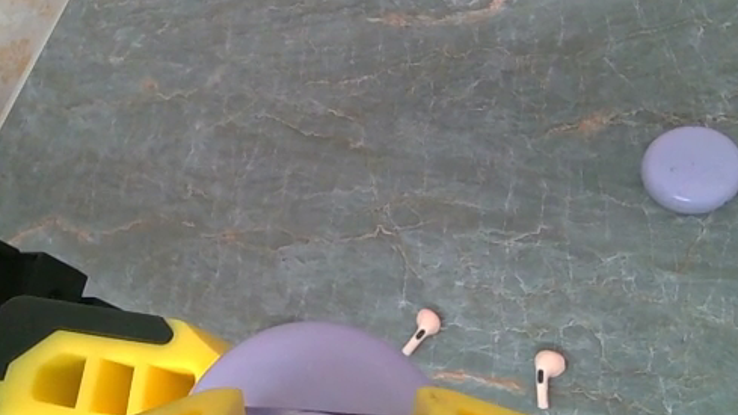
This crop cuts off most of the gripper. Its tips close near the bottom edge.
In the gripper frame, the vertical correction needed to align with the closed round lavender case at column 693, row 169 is 6 cm down.
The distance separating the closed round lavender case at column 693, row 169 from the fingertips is 30 cm.
